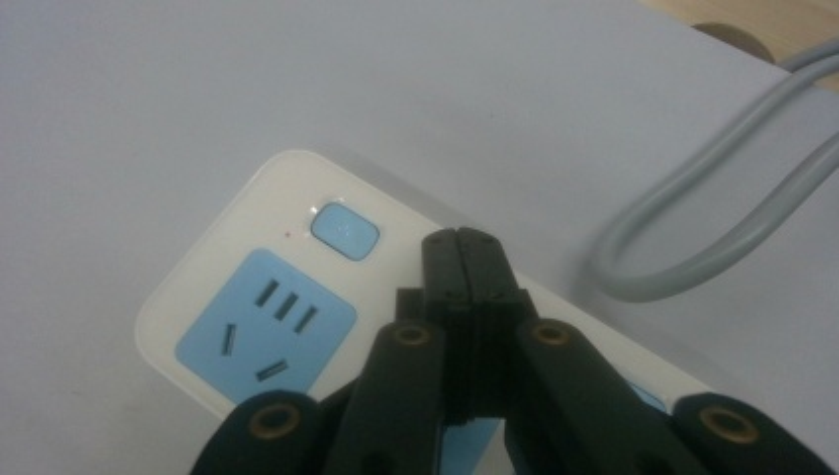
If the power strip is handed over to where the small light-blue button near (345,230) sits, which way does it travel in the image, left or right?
right
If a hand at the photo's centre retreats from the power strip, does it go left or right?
right
